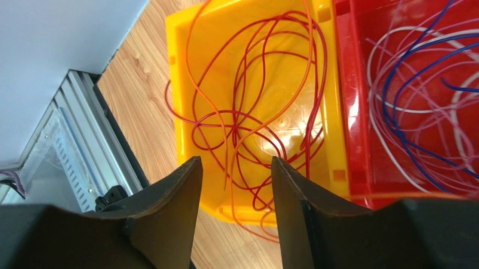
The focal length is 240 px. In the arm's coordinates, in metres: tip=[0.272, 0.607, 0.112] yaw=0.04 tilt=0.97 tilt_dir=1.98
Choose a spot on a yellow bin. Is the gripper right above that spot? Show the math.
Yellow bin: pixel (174, 84)
Where the gripper would land: (280, 151)
Gap right in the image ≈ -0.058 m
Gap up in the image ≈ 0.054 m
Image right, in the arm's axes = (cos(yaw), sin(yaw)) = (cos(0.04), sin(0.04)) = (0.999, 0.040)
Image up, in the arm's axes = (-sin(yaw), cos(yaw)) = (-0.040, 0.999)
Move = gap right · image right + gap up · image up = -0.058 · (0.999, 0.040) + 0.054 · (-0.040, 0.999) = (-0.060, 0.052) m
Target = tip + move = (0.272, 0.607) + (-0.060, 0.052) = (0.212, 0.659) m
Distance to move = √((-0.060)² + 0.052²) = 0.079 m
Lined up (within 0.02 m)? 0.079 ≥ 0.02, so no
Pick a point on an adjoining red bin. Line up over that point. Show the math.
Adjoining red bin: pixel (344, 67)
Where the gripper would land: (280, 151)
Gap right in the image ≈ 0.062 m
Gap up in the image ≈ 0.052 m
Image right, in the arm's axes = (cos(yaw), sin(yaw)) = (cos(0.04), sin(0.04)) = (0.999, 0.040)
Image up, in the arm's axes = (-sin(yaw), cos(yaw)) = (-0.040, 0.999)
Move = gap right · image right + gap up · image up = 0.062 · (0.999, 0.040) + 0.052 · (-0.040, 0.999) = (0.060, 0.054) m
Target = tip + move = (0.272, 0.607) + (0.060, 0.054) = (0.332, 0.661) m
Distance to move = √(0.060² + 0.054²) = 0.081 m
Lined up to begin with (within 0.02 m)? 0.081 ≥ 0.02, so no
